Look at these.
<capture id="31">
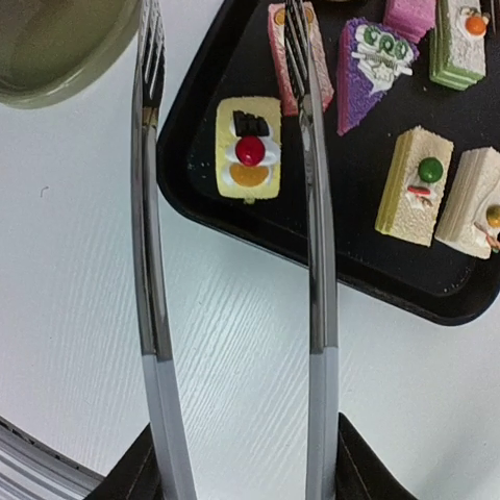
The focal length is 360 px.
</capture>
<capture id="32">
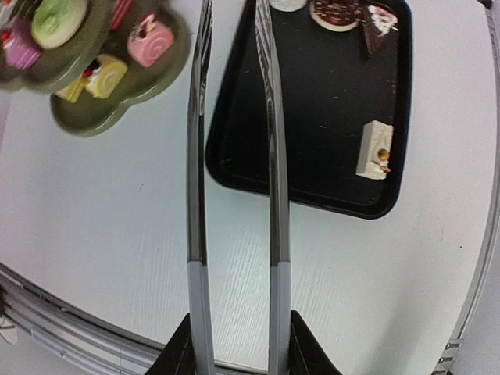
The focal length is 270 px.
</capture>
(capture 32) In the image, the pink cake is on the left.
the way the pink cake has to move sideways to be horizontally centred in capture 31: left.
